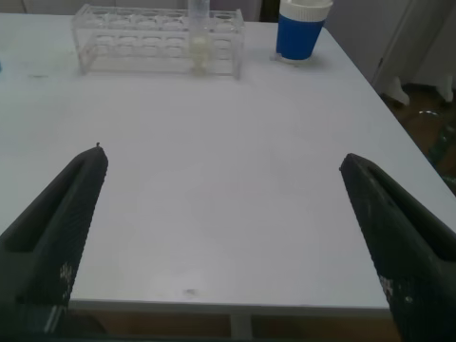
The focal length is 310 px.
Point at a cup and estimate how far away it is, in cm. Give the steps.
Pixel: (302, 13)
Endpoints: (279, 28), (319, 32)
Size in the image = √((319 − 279)² + (32 − 28)²) = 40 px
Real size ≈ 6.1 cm
Distance from the camera = focal length × real size ÷ size in the image = 310 × 6.1 ÷ 40 = 47.3 cm
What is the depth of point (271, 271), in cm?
24.3
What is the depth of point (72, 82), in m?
0.44
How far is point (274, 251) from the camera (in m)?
0.26
